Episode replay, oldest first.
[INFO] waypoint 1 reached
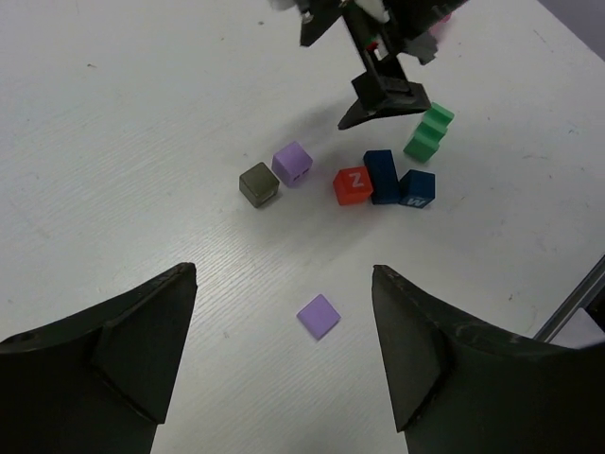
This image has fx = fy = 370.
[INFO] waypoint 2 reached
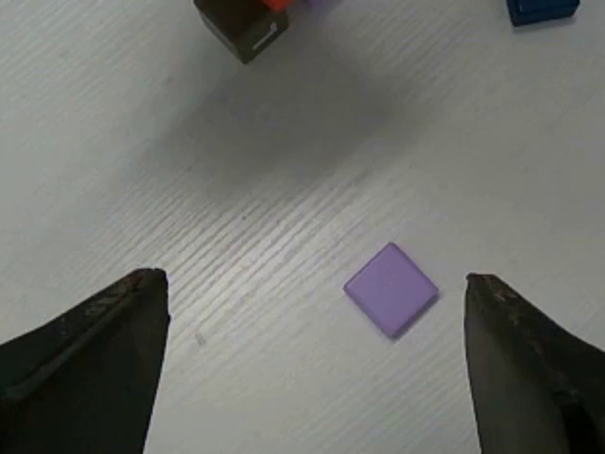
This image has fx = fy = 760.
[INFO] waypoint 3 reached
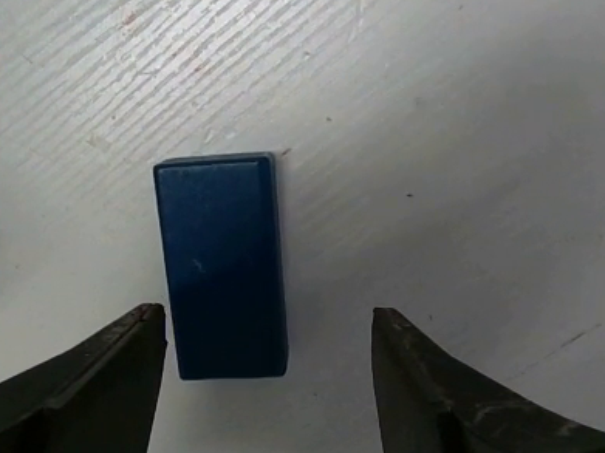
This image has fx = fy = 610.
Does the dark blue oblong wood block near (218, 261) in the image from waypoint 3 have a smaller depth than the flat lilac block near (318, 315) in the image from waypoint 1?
Yes.

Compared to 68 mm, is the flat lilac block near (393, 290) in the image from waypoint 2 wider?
No.

